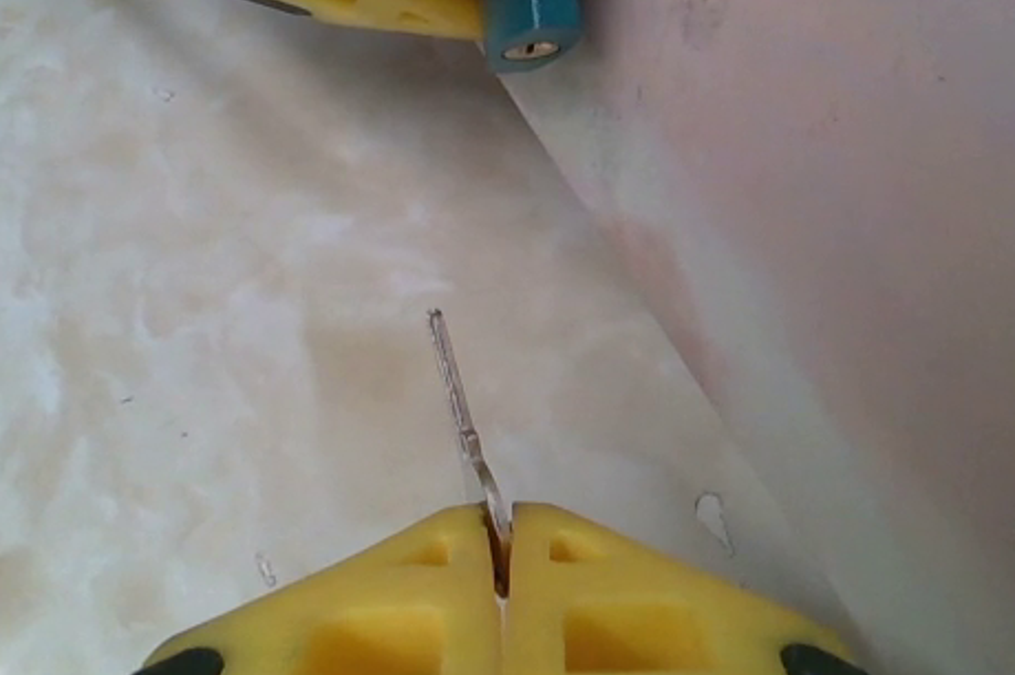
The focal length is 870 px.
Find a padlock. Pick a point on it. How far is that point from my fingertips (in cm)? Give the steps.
Where the fingertips would meet: at (493, 555), depth ≈ 9.3 cm
Padlock: at (532, 20), depth ≈ 11.6 cm
Ahead = object depth - fingertip depth = 11.6 - 9.3 = 2.3 cm
Right of the fingertips ≈ 0.5 cm
Down from the fingertips ≈ -6.3 cm
Straight-line distance = √(ahead² + right² + down²) = √(2.3² + 0.5² + (-6.3)²) = 6.7 cm
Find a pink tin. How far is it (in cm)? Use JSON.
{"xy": [927, 175], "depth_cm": 8.2}
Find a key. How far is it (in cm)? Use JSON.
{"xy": [460, 406], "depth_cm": 17.9}
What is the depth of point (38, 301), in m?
0.203
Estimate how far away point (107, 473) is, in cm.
17.7
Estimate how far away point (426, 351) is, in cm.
19.0
